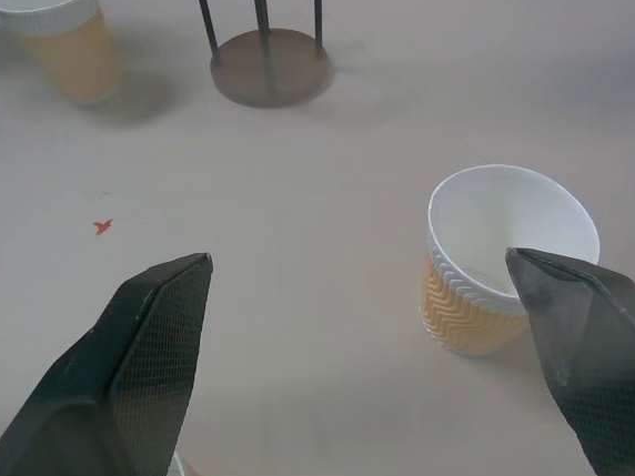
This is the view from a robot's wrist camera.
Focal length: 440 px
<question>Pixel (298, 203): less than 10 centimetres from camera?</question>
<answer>no</answer>
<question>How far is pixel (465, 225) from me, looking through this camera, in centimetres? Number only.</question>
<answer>22.4</answer>
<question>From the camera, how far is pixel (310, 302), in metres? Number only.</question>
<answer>0.268</answer>
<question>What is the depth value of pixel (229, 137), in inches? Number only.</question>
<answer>13.6</answer>
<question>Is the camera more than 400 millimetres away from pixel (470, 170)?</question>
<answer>no</answer>
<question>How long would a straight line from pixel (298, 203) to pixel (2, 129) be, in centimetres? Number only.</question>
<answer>25.7</answer>
